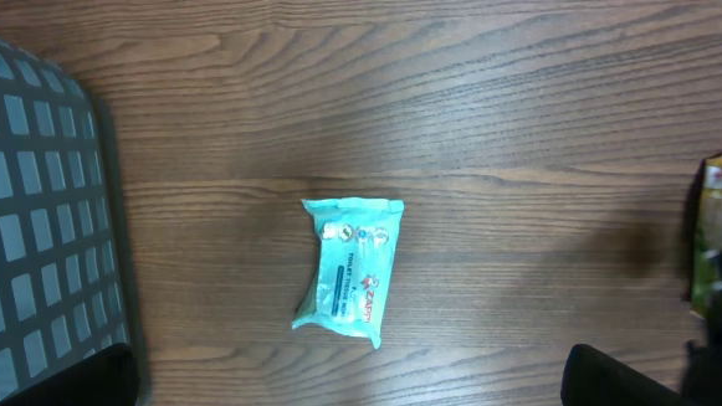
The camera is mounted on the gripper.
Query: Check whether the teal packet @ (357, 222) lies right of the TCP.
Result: yes
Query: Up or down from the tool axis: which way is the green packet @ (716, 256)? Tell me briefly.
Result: Go down.
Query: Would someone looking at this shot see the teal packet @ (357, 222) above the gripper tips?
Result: Yes.
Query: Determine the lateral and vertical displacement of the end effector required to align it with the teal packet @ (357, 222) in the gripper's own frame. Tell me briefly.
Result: Move 1.1 centimeters to the right and 7.7 centimeters down.
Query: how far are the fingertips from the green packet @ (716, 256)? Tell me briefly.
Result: Distance from the fingertips to the green packet @ (716, 256): 37.9 centimeters.
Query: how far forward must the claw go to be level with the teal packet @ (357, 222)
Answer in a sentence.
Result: To be level with the teal packet @ (357, 222), the gripper must still advance 23.8 centimeters.
